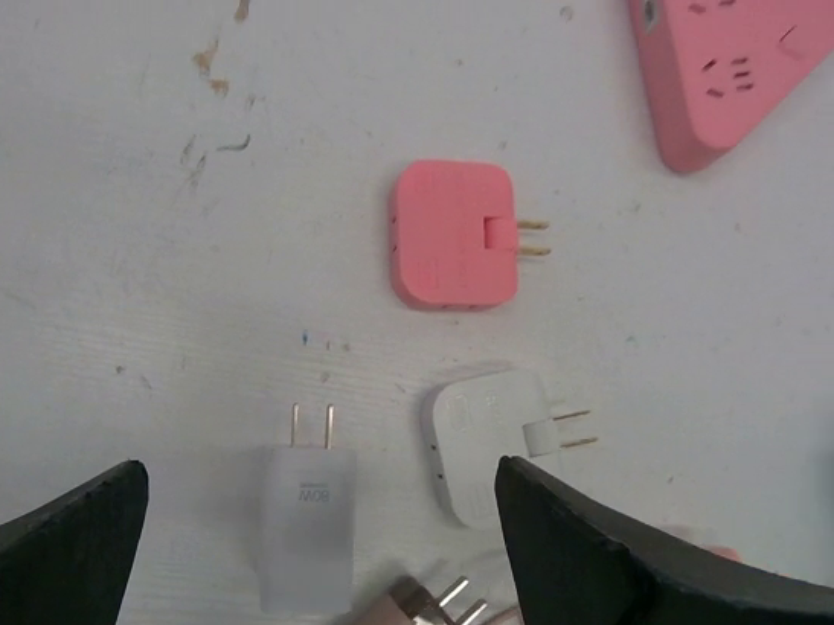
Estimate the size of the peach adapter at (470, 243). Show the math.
Physical size ≈ 6.6 cm
Edges: (470, 162), (470, 308)
Size in pixels = 308 − 162 = 146 px
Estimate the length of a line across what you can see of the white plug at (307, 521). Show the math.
Physical size ≈ 5.5 cm
Edges: (304, 614), (310, 446)
Size in pixels = √((310 − 304)² + (614 − 446)²) = 168 px
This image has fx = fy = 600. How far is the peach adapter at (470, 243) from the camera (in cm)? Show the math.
Distance = focal length × physical size ÷ size in pixels = 600 × 6.6 ÷ 146 = 27.1 cm
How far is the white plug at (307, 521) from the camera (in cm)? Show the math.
Distance = focal length × physical size ÷ size in pixels = 600 × 5.5 ÷ 168 = 19.6 cm
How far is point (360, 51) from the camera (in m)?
0.276
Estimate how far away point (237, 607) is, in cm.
24.2
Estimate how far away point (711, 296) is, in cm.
29.7
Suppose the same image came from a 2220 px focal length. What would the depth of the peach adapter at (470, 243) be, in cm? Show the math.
Distance = focal length × physical size ÷ size in pixels = 2220 × 6.6 ÷ 146 = 100.4 cm
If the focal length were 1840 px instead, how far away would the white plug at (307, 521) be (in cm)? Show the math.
Distance = focal length × physical size ÷ size in pixels = 1840 × 5.5 ÷ 168 = 60.2 cm
